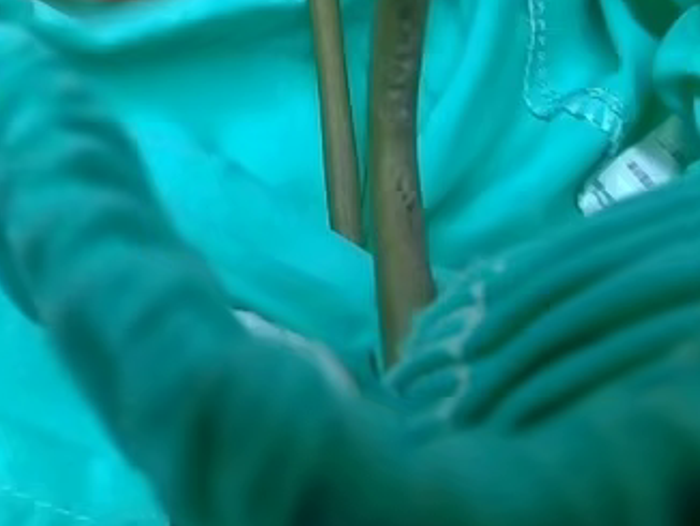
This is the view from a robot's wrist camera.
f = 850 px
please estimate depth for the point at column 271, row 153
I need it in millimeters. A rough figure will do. 114
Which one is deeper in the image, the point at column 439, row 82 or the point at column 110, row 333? point at column 439, row 82
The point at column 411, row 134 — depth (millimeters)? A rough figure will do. 102
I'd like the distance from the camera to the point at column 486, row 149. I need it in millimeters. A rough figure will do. 118
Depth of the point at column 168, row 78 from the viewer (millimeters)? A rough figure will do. 111
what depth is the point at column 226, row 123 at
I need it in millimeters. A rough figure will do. 113
